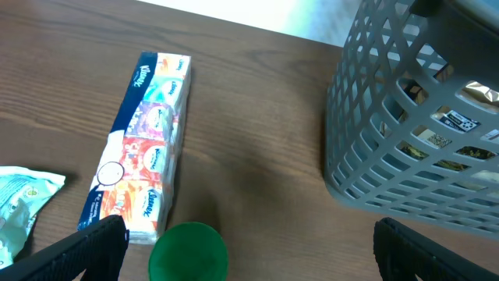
**Question:** How do I reposition the tool tip sideways and up or down so it's aimed at the green-labelled can?
**Answer:** 51 millimetres left; 108 millimetres down

